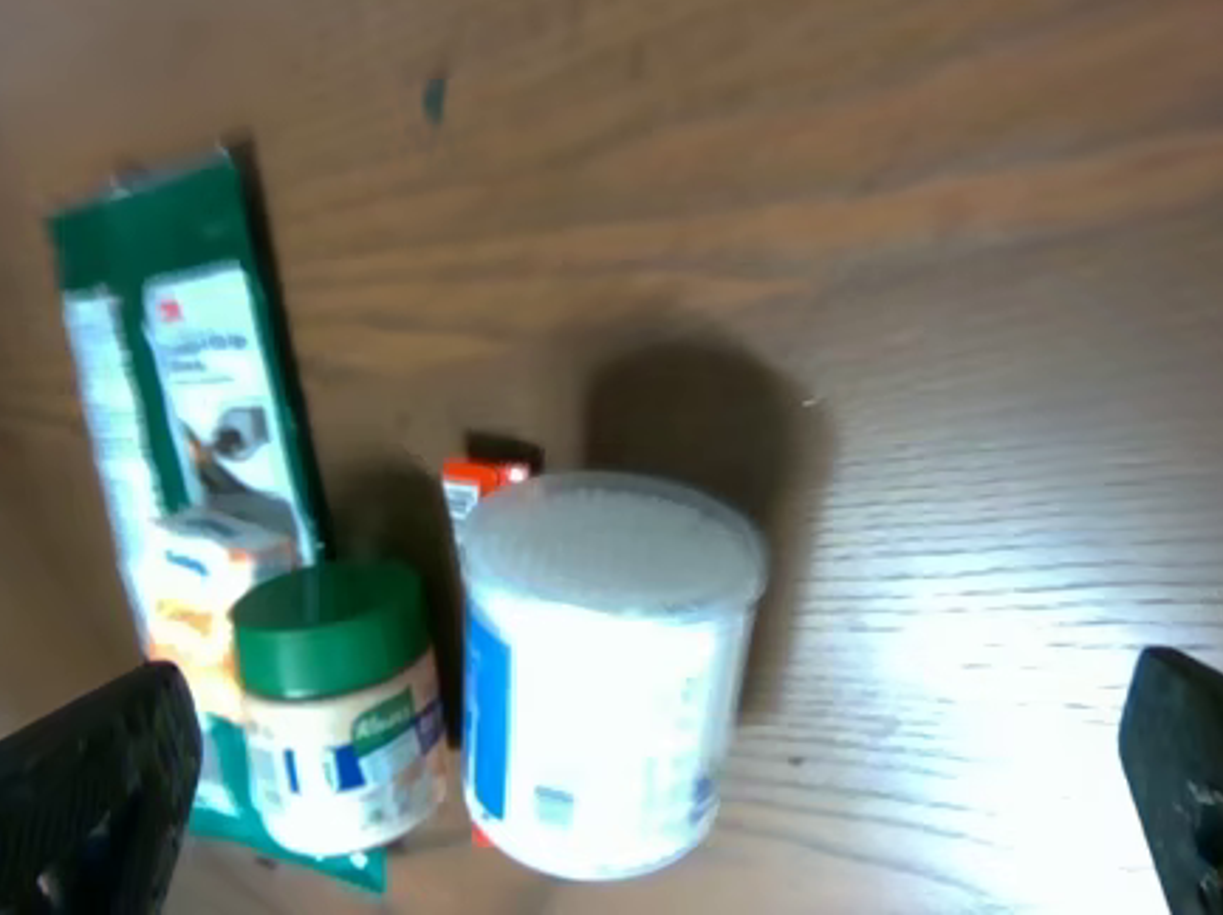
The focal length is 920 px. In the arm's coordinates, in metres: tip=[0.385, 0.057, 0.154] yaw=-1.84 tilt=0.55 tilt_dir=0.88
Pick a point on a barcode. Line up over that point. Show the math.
Barcode: pixel (555, 803)
Going straight down, the gripper lands at: (956, 421)
Error right in the image ≈ -0.077 m
Error up in the image ≈ -0.094 m
Image right, in the arm's axes = (cos(yaw), sin(yaw)) = (cos(-1.84), sin(-1.84)) = (-0.266, -0.964)
Image up, in the arm's axes = (-sin(yaw), cos(yaw)) = (0.964, -0.266)
Move = error right · image right + error up · image up = -0.077 · (-0.266, -0.964) + (-0.094) · (0.964, -0.266) = (-0.070, 0.099) m
New position = tip + move = (0.385, 0.057) + (-0.070, 0.099) = (0.315, 0.156) m
Distance to move = √((-0.070)² + 0.099²) = 0.121 m
Lined up already (within 0.02 m)? 0.121 ≥ 0.02, so no
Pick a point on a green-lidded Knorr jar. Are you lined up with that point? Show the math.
Green-lidded Knorr jar: pixel (329, 622)
Going straight down, the gripper lands at: (956, 421)
Error right in the image ≈ -0.180 m
Error up in the image ≈ -0.079 m
Image right, in the arm's axes = (cos(yaw), sin(yaw)) = (cos(-1.84), sin(-1.84)) = (-0.266, -0.964)
Image up, in the arm's axes = (-sin(yaw), cos(yaw)) = (0.964, -0.266)
Move = error right · image right + error up · image up = -0.180 · (-0.266, -0.964) + (-0.079) · (0.964, -0.266) = (-0.028, 0.195) m
New position = tip + move = (0.385, 0.057) + (-0.028, 0.195) = (0.357, 0.252) m
Distance to move = √((-0.028)² + 0.195²) = 0.197 m
Lined up (within 0.02 m)? 0.197 ≥ 0.02, so no
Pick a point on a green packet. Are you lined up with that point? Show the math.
Green packet: pixel (165, 275)
Going straight down, the gripper lands at: (956, 421)
Error right in the image ≈ -0.305 m
Error up in the image ≈ 0.025 m
Image right, in the arm's axes = (cos(yaw), sin(yaw)) = (cos(-1.84), sin(-1.84)) = (-0.266, -0.964)
Image up, in the arm's axes = (-sin(yaw), cos(yaw)) = (0.964, -0.266)
Move = error right · image right + error up · image up = -0.305 · (-0.266, -0.964) + 0.025 · (0.964, -0.266) = (0.105, 0.287) m
New position = tip + move = (0.385, 0.057) + (0.105, 0.287) = (0.490, 0.344) m
Distance to move = √(0.105² + 0.287²) = 0.306 m
Lined up (within 0.02 m)? 0.306 ≥ 0.02, so no
